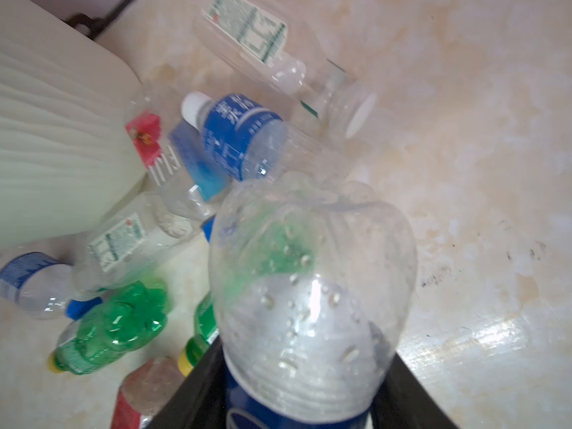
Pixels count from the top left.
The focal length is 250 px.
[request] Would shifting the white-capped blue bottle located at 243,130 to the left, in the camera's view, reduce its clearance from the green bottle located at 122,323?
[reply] Yes
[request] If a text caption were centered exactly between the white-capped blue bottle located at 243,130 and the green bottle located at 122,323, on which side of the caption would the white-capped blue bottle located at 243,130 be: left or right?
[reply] Right
